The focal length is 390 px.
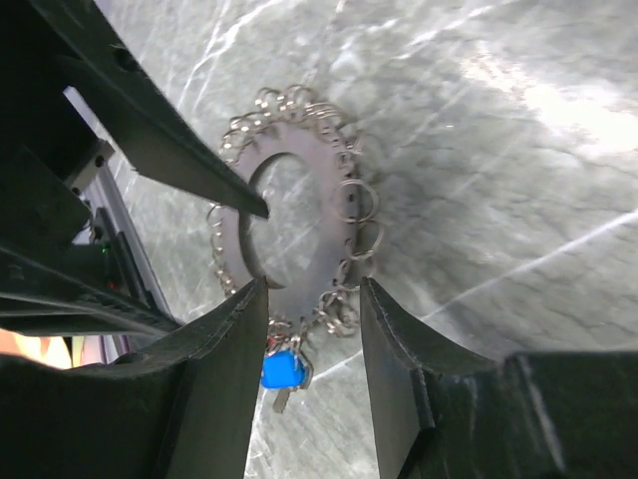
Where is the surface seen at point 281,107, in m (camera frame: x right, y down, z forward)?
(-0.029, -0.085, 0.255)

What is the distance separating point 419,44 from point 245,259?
0.181 meters

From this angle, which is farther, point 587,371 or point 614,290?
point 614,290

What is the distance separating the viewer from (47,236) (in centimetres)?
16.3

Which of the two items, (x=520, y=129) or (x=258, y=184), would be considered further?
(x=258, y=184)

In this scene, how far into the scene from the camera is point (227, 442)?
0.298 feet

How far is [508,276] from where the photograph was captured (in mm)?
149

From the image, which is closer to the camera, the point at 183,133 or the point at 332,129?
the point at 183,133

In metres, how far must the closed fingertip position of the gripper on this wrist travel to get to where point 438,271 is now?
0.059

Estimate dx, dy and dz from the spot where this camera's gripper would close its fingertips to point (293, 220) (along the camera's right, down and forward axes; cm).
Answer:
(-1.5, -2.9, 9.7)

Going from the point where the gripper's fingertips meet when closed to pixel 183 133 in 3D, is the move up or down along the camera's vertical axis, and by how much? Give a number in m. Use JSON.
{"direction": "up", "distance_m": 0.061}

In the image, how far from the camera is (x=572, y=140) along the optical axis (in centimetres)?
13.3

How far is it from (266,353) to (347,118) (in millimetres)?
152

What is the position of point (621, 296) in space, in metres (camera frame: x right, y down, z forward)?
(0.094, 0.019, 0.123)

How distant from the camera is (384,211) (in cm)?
19.4

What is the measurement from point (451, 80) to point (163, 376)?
0.522 ft

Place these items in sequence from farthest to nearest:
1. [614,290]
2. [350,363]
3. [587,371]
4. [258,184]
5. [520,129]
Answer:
[258,184], [350,363], [520,129], [614,290], [587,371]

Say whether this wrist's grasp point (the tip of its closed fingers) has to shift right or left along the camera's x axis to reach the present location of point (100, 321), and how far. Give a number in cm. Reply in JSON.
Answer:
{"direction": "left", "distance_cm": 8.5}

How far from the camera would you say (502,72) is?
0.493ft

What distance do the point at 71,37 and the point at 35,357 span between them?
2.742ft

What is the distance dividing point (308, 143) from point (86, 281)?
0.474 feet

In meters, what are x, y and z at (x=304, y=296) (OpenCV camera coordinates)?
(-0.013, 0.036, 0.238)

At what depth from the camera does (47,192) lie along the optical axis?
0.157m

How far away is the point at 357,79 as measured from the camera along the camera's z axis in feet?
0.676

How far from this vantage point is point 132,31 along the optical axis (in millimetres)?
489

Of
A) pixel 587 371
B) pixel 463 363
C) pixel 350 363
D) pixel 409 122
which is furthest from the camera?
pixel 350 363

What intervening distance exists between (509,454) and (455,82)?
6.30 inches
